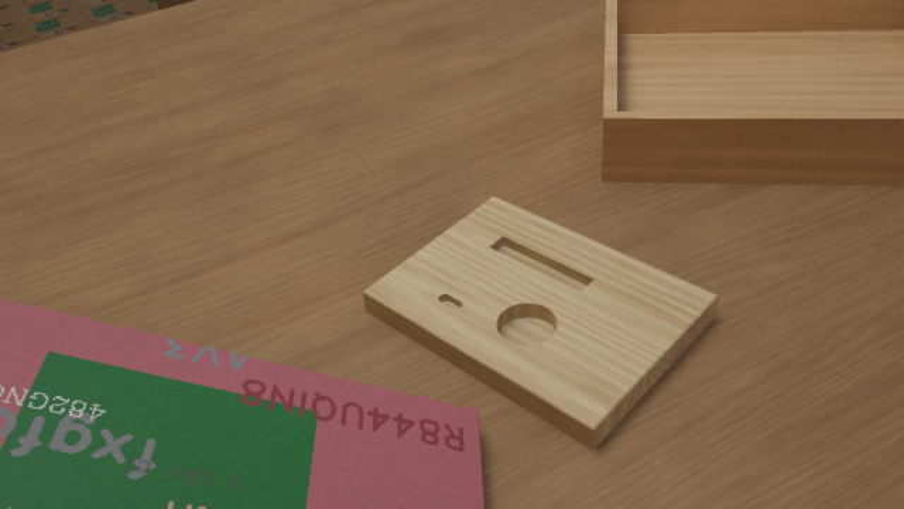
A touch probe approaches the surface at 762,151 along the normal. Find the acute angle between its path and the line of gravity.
90°
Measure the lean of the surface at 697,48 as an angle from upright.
90°
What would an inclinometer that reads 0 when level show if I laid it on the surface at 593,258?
0°
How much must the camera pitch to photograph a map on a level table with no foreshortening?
51°
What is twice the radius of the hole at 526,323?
0.02 m
